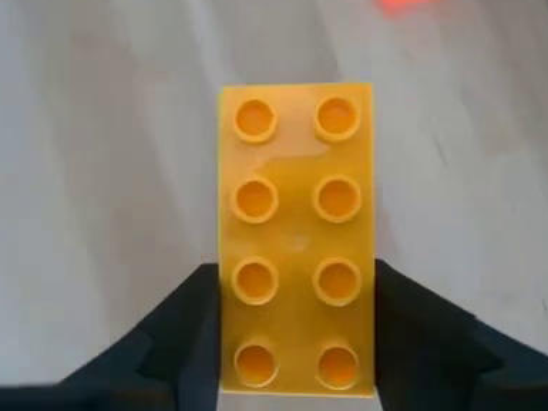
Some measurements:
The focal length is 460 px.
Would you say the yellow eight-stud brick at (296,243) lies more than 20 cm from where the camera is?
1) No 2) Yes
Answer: 1)
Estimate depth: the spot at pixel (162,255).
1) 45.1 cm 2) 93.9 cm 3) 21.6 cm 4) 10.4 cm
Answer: 3)
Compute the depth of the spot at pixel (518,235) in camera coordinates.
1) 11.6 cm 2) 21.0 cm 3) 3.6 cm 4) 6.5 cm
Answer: 2)
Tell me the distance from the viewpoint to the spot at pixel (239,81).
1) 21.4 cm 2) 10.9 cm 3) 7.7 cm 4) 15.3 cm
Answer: 1)
